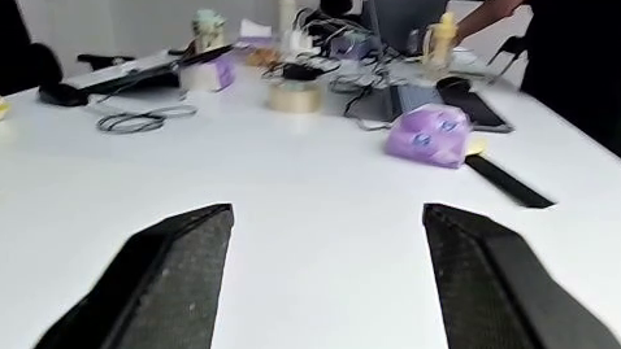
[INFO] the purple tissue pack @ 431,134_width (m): 0.112
